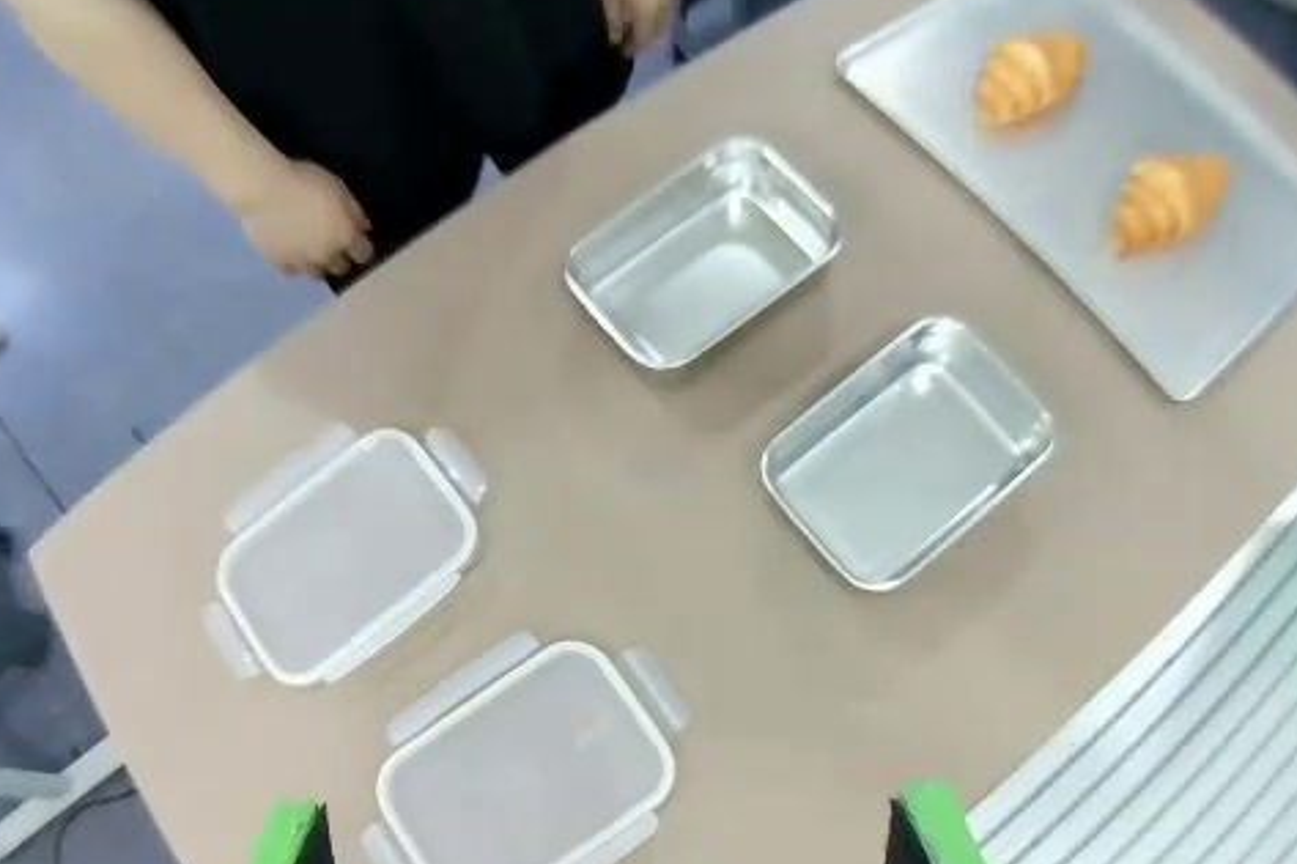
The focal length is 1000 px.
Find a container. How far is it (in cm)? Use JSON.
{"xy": [733, 231], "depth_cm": 75.0}
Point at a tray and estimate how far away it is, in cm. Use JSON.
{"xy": [1183, 308], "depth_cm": 69.3}
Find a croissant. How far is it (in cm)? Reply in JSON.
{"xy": [1032, 72], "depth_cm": 71.1}
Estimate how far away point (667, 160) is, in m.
0.770
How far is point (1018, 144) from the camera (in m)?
0.744
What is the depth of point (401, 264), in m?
0.768
